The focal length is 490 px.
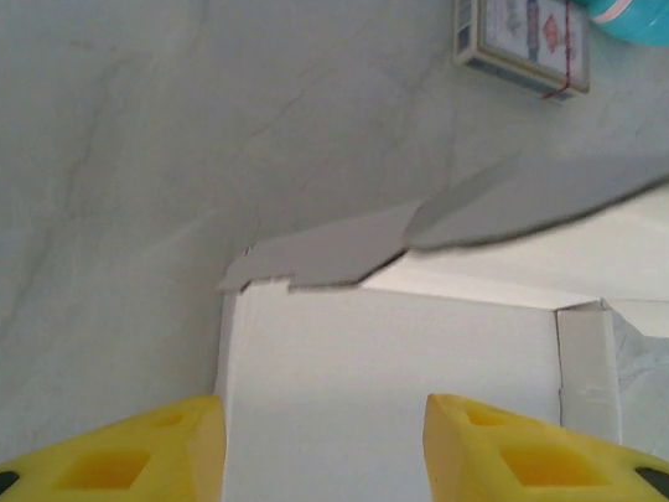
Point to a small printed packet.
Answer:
[525,30]

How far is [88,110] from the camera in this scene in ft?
0.611

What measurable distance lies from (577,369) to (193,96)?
9.70 inches

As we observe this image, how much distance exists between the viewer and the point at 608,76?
13.21 inches

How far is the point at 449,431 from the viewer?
78 millimetres

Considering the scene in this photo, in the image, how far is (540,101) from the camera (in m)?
0.301

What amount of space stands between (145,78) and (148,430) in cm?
16.5

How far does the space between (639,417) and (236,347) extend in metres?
0.260

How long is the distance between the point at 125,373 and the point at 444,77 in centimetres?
21.8

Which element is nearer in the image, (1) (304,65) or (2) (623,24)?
(1) (304,65)

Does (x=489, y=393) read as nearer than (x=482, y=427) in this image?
No

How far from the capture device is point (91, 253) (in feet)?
0.593

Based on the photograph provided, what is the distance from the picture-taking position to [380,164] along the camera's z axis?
0.243 metres

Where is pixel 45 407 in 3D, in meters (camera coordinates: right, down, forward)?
(-0.102, 0.055, 0.169)

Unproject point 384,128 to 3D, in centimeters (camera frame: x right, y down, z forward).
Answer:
(2.5, -6.3, 24.7)

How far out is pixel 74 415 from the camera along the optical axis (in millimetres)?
172

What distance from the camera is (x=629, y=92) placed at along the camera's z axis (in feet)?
1.129

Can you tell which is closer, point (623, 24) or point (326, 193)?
point (326, 193)
